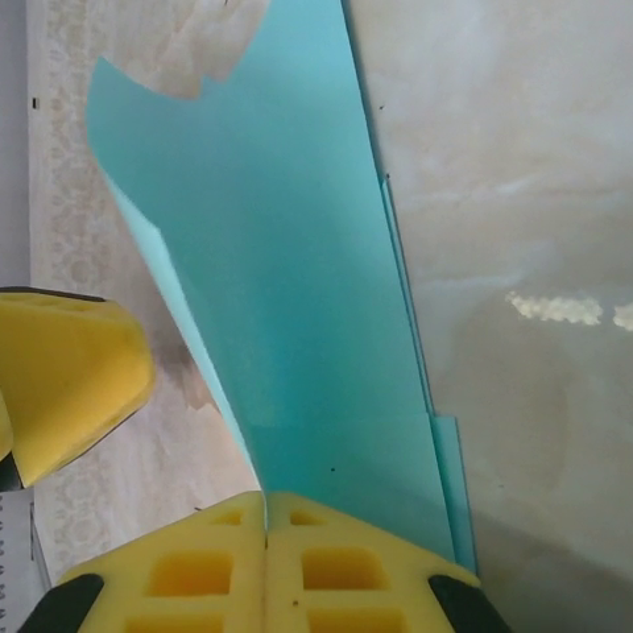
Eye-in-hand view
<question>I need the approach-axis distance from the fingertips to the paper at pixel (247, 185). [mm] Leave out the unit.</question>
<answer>56</answer>
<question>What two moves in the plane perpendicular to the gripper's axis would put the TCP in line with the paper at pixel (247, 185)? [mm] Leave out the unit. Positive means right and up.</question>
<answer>[-5, 48]</answer>
